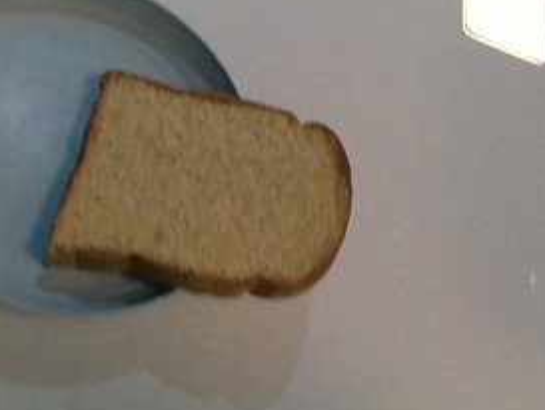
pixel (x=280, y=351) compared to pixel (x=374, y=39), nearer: Pixel (x=280, y=351).
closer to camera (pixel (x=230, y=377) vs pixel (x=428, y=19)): Pixel (x=230, y=377).
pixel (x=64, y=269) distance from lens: 0.38 m.
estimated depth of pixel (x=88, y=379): 0.37 m.
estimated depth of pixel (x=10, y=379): 0.36 m.
